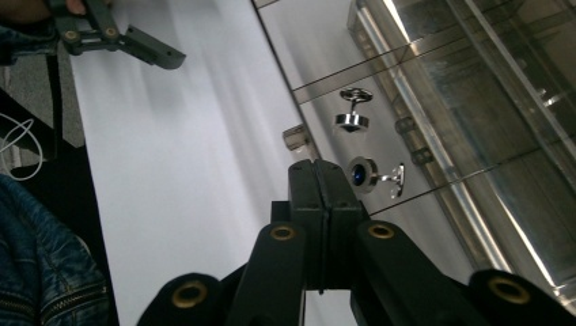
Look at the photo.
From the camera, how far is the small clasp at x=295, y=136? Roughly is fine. 6 inches
